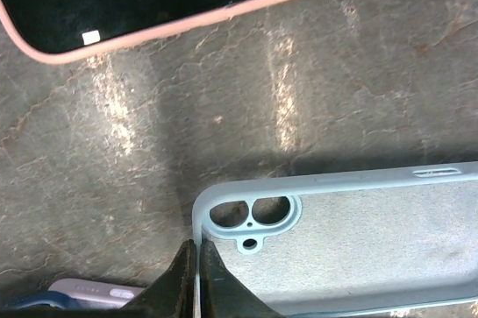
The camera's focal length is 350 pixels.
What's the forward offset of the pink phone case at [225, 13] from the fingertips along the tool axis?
31 mm
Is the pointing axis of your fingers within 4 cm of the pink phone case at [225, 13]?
no
